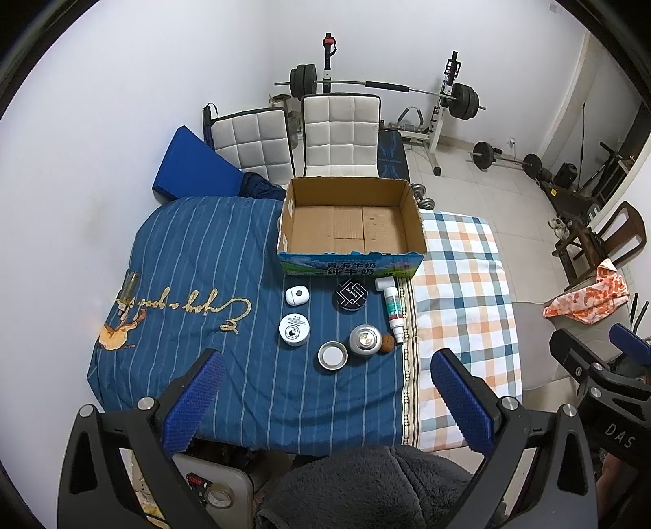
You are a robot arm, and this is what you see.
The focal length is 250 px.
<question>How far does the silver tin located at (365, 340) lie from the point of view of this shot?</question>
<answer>49.6 cm</answer>
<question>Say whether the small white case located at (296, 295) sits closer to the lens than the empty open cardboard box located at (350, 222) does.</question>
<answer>yes</answer>
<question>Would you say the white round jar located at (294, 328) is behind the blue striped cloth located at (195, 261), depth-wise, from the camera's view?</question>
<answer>no</answer>
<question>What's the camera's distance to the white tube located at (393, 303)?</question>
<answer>56.2 cm</answer>
